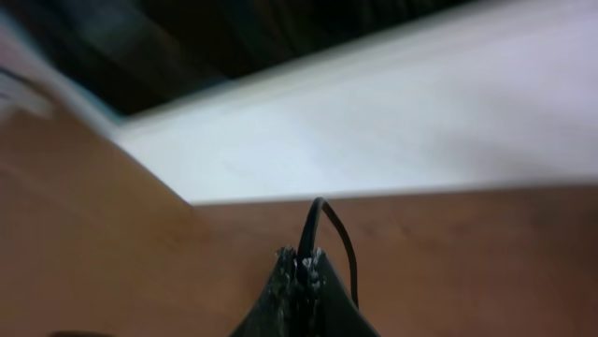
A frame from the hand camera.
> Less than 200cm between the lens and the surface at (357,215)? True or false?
True.
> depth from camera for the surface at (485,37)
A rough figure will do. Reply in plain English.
Along the camera's viewing axis, the surface at (485,37) is 44cm out.
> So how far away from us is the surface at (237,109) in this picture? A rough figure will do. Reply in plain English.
From the lens, the surface at (237,109) is about 69cm away.
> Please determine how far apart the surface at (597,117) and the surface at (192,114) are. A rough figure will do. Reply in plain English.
Between the surface at (597,117) and the surface at (192,114), the distance is 79cm.
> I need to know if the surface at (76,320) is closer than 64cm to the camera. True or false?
False.
